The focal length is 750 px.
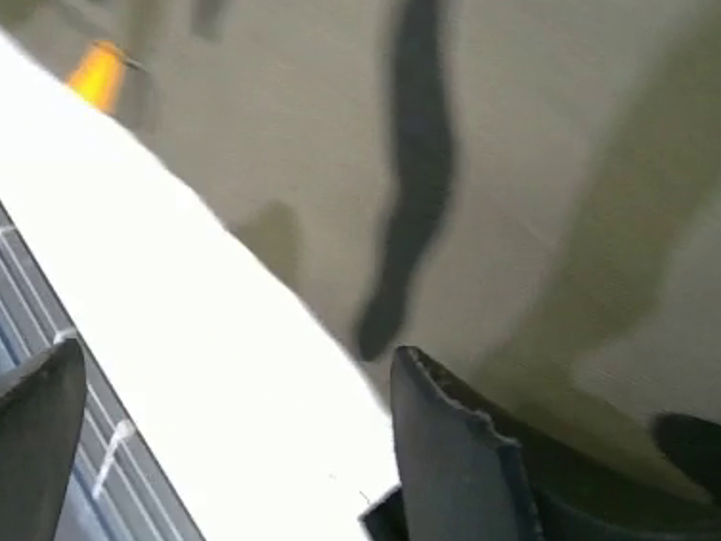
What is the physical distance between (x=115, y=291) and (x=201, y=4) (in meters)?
0.185

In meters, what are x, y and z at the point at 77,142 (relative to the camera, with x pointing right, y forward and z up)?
(-0.138, 0.352, 0.063)

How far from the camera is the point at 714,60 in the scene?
121 mm

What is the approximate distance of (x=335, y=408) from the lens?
0.254m

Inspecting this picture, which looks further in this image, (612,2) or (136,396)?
(136,396)

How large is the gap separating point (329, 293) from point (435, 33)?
71mm

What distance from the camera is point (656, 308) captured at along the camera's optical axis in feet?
0.455

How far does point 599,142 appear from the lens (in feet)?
0.454

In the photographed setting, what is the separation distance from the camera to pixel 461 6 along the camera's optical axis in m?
0.150

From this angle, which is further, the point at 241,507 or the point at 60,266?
the point at 60,266

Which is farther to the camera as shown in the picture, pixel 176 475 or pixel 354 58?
pixel 176 475

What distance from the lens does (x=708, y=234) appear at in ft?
0.424

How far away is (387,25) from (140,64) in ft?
0.314

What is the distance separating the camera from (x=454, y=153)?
0.525 feet

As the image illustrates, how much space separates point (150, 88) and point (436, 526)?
0.164 m

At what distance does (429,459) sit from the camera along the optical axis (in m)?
0.119

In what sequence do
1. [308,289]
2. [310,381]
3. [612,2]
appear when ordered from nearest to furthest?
[612,2], [308,289], [310,381]

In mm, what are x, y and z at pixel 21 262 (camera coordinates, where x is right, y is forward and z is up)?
(-205, 433, 5)

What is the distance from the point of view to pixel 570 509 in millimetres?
73

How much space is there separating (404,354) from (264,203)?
0.076 metres

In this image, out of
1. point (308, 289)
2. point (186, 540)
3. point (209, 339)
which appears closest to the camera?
point (308, 289)

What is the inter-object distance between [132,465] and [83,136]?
0.551 ft

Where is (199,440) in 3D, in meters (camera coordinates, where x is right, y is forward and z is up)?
(-0.070, 0.318, -0.074)
